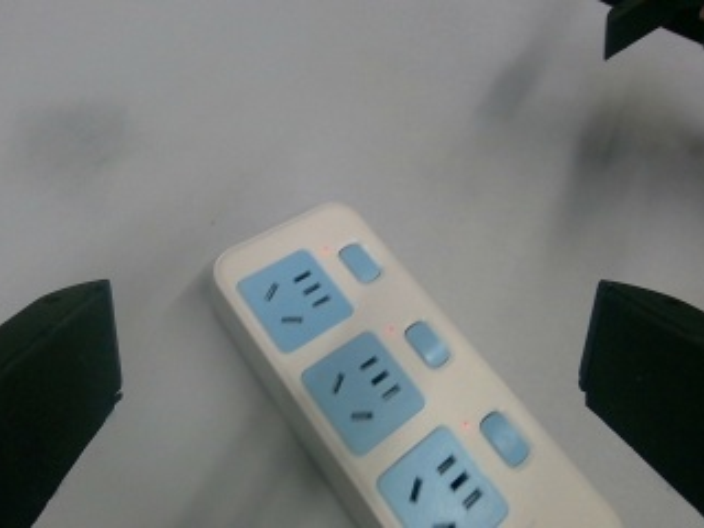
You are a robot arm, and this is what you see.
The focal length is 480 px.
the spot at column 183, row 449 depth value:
0.172 m.
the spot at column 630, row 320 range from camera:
0.082 m.
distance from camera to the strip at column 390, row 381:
0.174 m.
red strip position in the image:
Not in the image.
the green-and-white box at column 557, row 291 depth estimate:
No green-and-white box visible.
